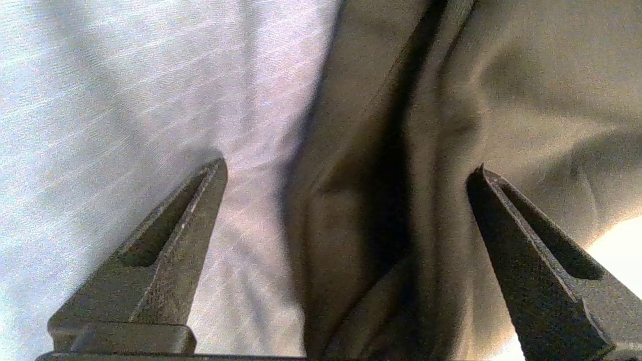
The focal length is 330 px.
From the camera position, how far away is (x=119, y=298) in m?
0.047

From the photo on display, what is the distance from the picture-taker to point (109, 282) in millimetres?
50
